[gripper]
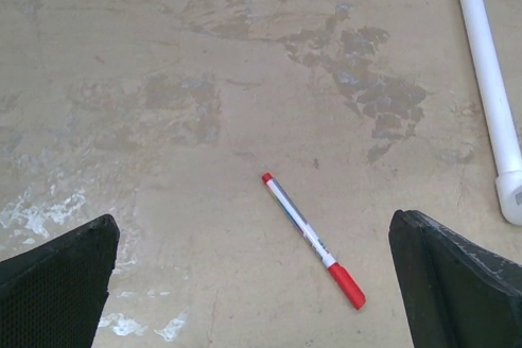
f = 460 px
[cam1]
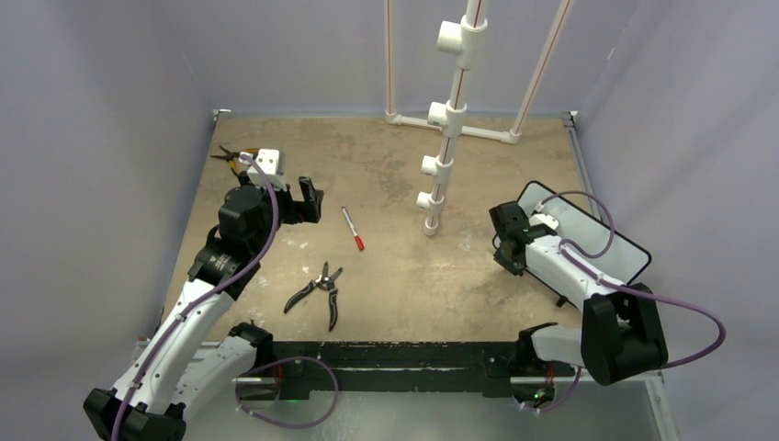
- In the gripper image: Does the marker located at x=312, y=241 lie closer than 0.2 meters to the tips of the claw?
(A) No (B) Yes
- (A)
